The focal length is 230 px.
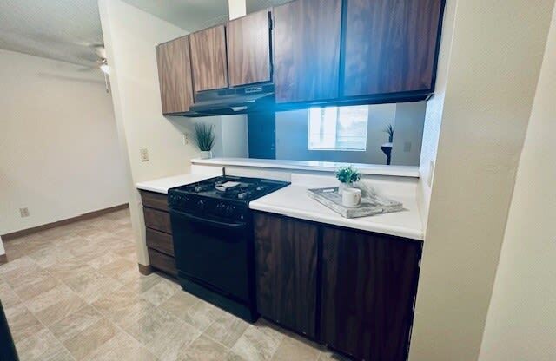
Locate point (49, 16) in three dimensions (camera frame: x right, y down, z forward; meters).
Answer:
(-2.07, -1.48, 2.05)

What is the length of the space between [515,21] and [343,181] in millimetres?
911

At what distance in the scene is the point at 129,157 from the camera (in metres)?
2.00

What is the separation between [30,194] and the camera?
308 cm

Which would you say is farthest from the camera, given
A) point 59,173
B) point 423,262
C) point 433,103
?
point 59,173

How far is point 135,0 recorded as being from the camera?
1.83 m

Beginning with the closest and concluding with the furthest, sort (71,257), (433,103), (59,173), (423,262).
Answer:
(423,262)
(433,103)
(71,257)
(59,173)

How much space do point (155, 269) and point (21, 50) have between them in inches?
125

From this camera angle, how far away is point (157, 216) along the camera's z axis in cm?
201

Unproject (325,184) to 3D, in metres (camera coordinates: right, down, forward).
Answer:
(0.36, 0.03, 1.73)

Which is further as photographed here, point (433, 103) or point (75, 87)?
point (75, 87)

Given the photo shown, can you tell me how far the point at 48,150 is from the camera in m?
3.19

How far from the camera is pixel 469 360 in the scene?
923 mm

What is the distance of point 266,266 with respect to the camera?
1.44 metres

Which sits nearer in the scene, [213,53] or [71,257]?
[213,53]

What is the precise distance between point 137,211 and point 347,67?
83.4 inches

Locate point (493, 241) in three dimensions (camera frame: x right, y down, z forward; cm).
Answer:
(77, 22, 81)

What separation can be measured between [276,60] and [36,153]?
365 centimetres

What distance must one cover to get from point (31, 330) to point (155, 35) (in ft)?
8.25

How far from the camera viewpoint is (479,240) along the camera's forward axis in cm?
83

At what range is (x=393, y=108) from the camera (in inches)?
172

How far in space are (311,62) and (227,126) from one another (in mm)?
2929
